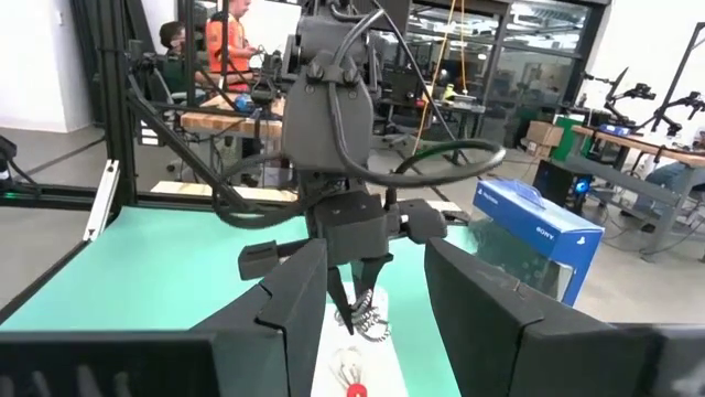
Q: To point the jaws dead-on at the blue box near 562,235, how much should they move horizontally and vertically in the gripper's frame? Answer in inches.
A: It's 9.2 inches to the right and 5.2 inches down.
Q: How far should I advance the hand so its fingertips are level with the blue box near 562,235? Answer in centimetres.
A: It's 27.4 centimetres.
